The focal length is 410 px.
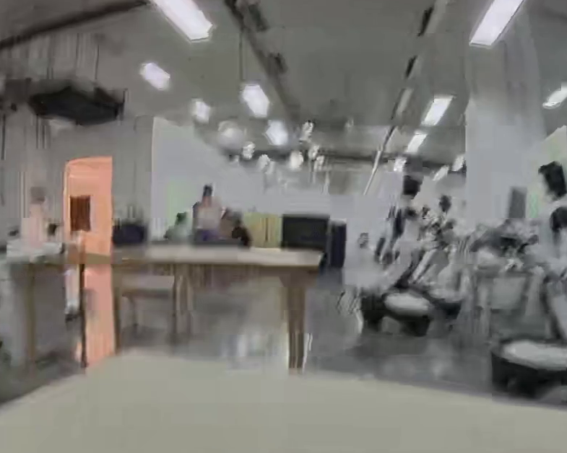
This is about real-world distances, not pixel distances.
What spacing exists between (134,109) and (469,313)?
21.897ft

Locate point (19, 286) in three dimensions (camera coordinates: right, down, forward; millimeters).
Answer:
(-1639, 285, 2208)

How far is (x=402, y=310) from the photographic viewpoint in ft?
12.25

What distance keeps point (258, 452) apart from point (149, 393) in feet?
1.20

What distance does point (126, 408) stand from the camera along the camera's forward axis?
77.0cm

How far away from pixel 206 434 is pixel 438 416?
0.55 meters

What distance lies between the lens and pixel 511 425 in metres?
0.82

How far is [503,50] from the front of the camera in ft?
18.40

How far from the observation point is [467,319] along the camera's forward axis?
4638mm

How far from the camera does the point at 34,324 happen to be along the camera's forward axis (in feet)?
7.18

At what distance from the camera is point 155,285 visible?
3147mm

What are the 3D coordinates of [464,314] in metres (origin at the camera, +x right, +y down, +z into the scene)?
(2.209, 0.921, 4.650)

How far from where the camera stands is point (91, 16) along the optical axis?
459.7cm

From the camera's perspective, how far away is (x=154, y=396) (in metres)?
0.85

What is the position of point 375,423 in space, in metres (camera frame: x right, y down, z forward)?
(0.210, 0.407, 0.798)

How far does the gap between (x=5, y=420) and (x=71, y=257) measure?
1.66 metres

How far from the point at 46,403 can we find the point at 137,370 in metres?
0.30
